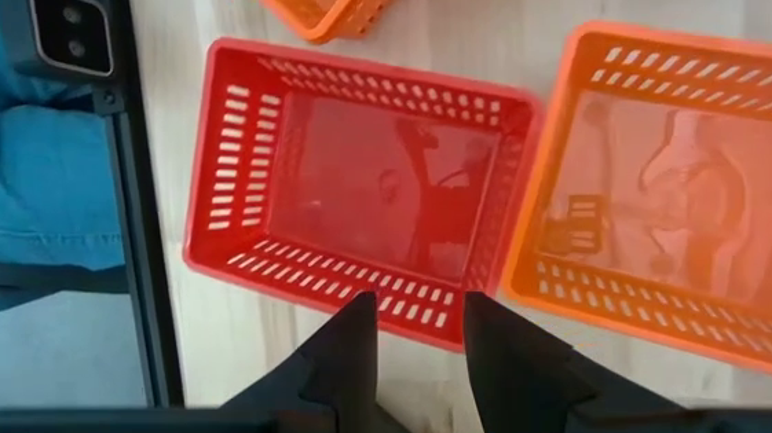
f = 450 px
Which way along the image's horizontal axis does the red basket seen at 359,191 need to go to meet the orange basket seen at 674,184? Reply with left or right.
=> right
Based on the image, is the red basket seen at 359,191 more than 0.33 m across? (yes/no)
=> no
